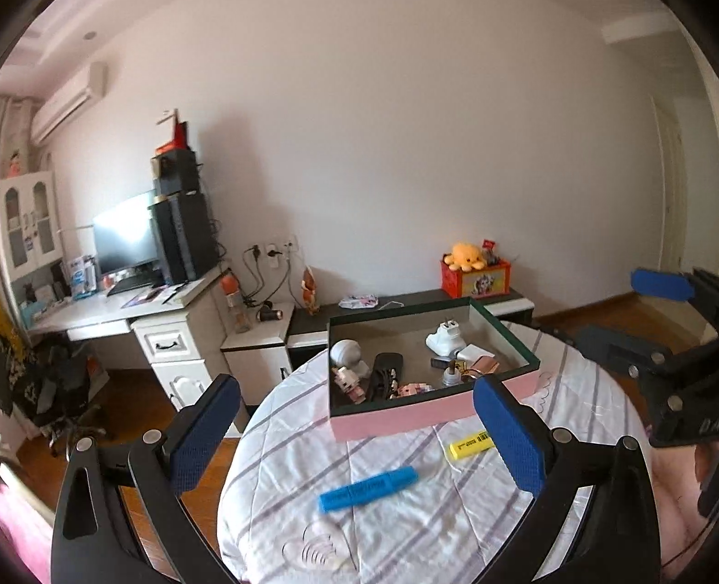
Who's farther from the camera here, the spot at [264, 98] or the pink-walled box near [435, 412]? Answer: the spot at [264, 98]
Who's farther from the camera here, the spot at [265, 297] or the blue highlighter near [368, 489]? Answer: the spot at [265, 297]
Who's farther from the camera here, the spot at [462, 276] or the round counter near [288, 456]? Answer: the spot at [462, 276]
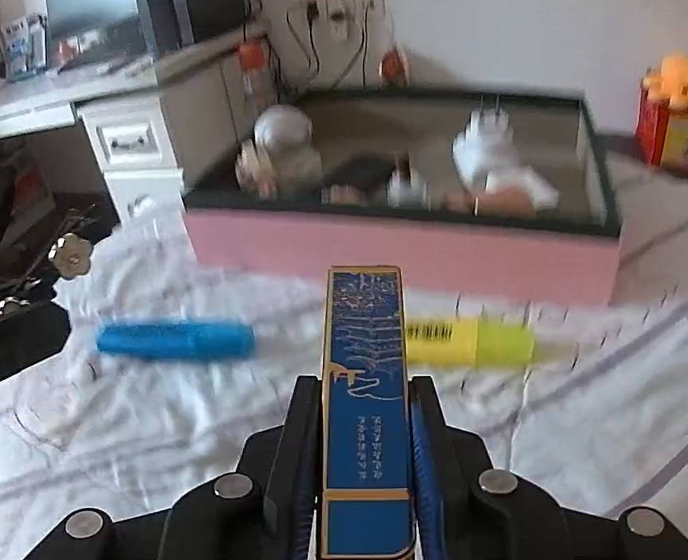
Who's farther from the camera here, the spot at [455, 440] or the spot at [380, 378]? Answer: the spot at [380, 378]
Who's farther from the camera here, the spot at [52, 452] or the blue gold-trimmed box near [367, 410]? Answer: the spot at [52, 452]
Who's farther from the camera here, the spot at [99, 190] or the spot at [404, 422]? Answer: the spot at [99, 190]
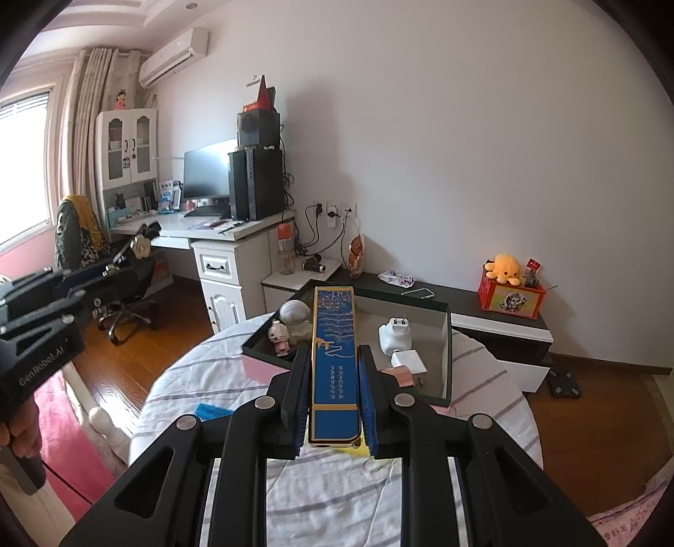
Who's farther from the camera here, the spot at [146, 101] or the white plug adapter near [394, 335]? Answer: the spot at [146, 101]
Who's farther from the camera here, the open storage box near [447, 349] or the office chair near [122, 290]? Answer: the open storage box
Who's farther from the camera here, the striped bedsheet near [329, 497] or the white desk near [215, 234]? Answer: the white desk
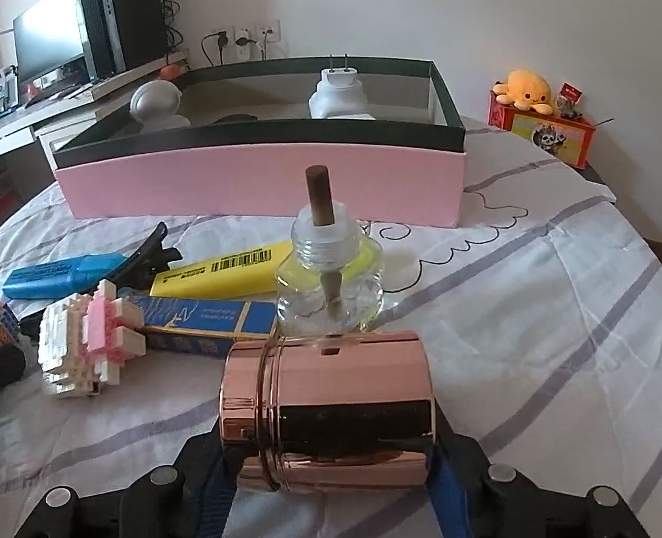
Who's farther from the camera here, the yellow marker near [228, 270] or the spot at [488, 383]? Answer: the yellow marker near [228, 270]
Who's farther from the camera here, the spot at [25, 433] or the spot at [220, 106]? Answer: the spot at [220, 106]
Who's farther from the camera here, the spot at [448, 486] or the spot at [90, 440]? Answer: the spot at [90, 440]
